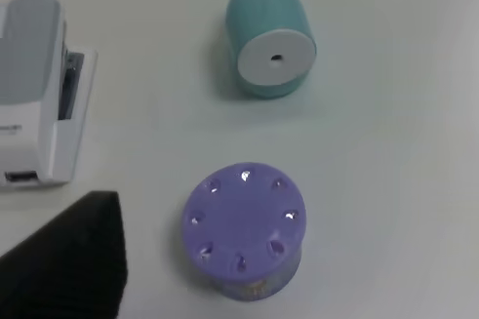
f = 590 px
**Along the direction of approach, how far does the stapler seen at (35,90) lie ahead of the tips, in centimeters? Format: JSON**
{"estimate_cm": 27.8}

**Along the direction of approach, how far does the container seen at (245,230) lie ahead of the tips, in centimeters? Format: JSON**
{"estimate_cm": 19.4}

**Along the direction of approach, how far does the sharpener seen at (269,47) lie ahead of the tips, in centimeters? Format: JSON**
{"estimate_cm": 29.9}

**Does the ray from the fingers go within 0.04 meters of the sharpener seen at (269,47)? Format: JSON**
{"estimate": false}

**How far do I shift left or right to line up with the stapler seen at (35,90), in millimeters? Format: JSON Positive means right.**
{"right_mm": -192}

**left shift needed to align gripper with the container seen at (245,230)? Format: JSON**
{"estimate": true}

